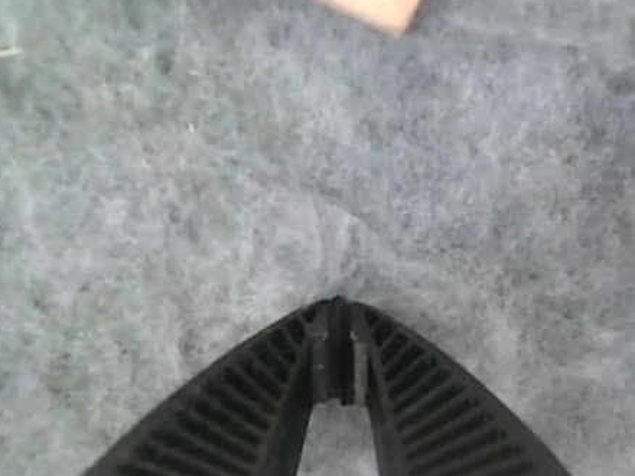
viewer distance to the spot at [6, 147] (meters) = 0.112
the spot at [84, 120] observed depth (meters) = 0.111
est. distance the spot at [6, 147] to the spot at [622, 88] (meters) = 0.104
straight-line distance the spot at [55, 234] to the spot at [463, 475] (meters) = 0.077
distance the spot at [615, 121] to the spot at [84, 120] (meters) = 0.091
camera depth of the spot at [463, 475] (meters) = 0.085
measured depth of the spot at [55, 234] (meters) = 0.116
the spot at [622, 88] camera depth (meters) = 0.109
